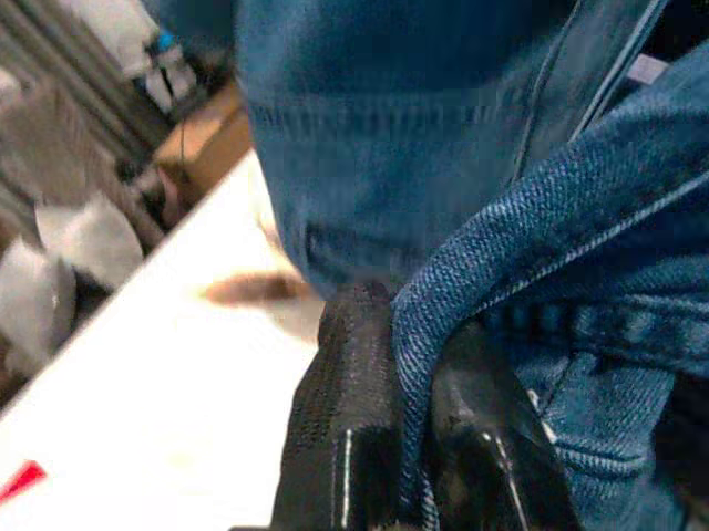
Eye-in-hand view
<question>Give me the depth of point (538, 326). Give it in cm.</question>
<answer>~8.7 cm</answer>
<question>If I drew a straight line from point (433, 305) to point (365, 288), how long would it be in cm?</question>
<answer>~1.6 cm</answer>
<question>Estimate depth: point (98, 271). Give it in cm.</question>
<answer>~102.4 cm</answer>
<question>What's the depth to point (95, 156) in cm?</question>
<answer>~105.3 cm</answer>
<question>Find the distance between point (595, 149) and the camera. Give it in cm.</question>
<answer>~7.1 cm</answer>
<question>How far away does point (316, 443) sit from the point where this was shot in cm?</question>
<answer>~5.7 cm</answer>
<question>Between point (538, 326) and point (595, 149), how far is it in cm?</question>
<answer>~3.5 cm</answer>
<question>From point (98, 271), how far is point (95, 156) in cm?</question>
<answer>~27.4 cm</answer>
